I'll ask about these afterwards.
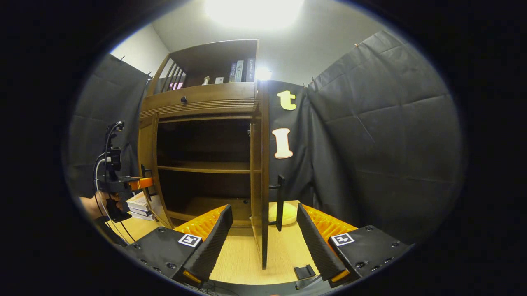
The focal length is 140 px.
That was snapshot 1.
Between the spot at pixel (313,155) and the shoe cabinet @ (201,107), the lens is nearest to the shoe cabinet @ (201,107).
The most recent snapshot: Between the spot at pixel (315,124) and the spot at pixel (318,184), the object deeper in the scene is the spot at pixel (315,124).
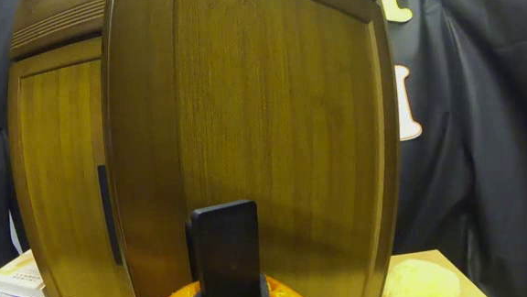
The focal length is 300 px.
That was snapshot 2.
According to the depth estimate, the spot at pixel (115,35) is 4 inches from the camera.
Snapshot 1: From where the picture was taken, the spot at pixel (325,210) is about 31 inches away.
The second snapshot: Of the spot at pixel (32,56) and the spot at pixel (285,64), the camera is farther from the spot at pixel (32,56).
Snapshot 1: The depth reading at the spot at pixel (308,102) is 50 inches.
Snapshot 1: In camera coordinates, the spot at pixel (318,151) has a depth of 39 inches.
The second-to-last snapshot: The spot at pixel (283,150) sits 46 inches from the camera.
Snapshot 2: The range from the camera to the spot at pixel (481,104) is 30 inches.
